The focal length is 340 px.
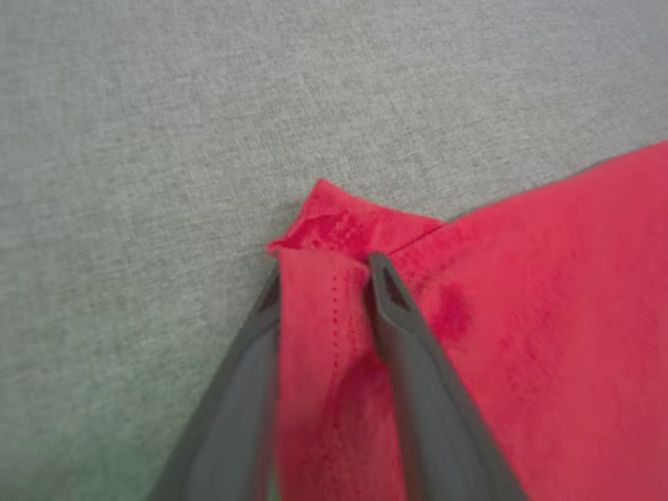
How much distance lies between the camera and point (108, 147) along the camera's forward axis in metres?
0.10

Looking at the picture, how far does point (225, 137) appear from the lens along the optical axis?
4.12 inches

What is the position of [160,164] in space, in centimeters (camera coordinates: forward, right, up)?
(9.9, -5.0, 2.5)

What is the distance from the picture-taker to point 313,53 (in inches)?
4.75

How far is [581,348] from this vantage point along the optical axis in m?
0.10

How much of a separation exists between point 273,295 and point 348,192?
42mm

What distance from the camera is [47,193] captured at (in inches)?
3.61

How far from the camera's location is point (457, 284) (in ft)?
0.33

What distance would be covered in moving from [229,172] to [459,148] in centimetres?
7.8

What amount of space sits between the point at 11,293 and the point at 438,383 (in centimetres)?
10.3

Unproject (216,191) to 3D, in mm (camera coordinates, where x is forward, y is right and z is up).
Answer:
(99, -34, 17)

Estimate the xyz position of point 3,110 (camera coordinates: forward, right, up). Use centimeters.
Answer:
(9.7, -9.7, 4.1)

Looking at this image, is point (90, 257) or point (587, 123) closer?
point (90, 257)

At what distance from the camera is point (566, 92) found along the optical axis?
138 millimetres

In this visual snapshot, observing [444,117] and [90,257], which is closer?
[90,257]

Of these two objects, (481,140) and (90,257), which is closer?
(90,257)

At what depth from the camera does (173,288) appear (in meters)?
0.09

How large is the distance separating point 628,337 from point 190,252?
13.9 cm

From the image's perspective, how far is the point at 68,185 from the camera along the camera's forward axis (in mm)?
93

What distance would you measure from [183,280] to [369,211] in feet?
0.18

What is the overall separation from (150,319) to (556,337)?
116mm
